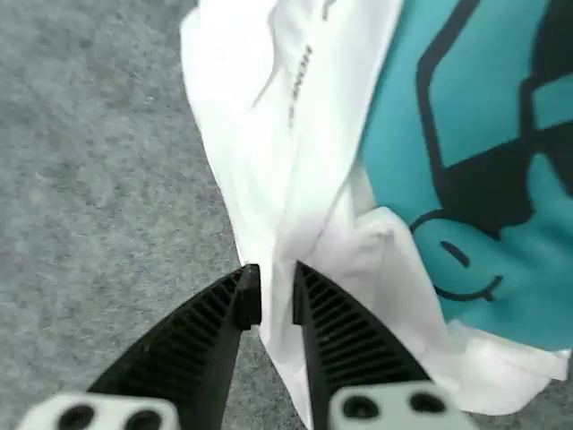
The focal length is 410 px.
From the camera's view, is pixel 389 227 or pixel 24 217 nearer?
pixel 389 227

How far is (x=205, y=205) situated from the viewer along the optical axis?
18.4 centimetres

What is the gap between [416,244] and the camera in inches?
5.01

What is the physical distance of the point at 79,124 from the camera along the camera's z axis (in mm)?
182

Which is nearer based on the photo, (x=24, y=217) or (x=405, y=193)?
(x=405, y=193)

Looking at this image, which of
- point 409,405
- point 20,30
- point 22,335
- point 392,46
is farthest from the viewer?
point 22,335

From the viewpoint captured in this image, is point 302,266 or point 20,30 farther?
point 20,30

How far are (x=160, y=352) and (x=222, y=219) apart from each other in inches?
3.86

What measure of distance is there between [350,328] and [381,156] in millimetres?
54

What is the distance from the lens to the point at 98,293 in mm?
199

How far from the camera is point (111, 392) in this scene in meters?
0.08

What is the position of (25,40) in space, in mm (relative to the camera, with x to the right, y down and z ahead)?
(-109, -74, 177)

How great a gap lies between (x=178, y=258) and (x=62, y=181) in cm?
6.4

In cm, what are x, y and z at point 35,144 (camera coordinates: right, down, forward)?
(-11.0, -3.0, 18.6)

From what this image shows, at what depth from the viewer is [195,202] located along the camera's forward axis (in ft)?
0.60

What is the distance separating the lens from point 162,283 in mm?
194

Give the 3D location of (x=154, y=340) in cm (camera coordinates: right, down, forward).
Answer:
(-2.8, 3.0, 9.3)

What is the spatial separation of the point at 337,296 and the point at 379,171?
1.64 inches

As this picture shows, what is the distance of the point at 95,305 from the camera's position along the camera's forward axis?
0.20 metres

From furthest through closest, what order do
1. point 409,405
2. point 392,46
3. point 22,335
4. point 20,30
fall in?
point 22,335 → point 20,30 → point 392,46 → point 409,405

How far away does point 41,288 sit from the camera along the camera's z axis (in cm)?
20.1

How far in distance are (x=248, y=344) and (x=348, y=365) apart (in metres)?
0.11

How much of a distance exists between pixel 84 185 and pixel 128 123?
36mm
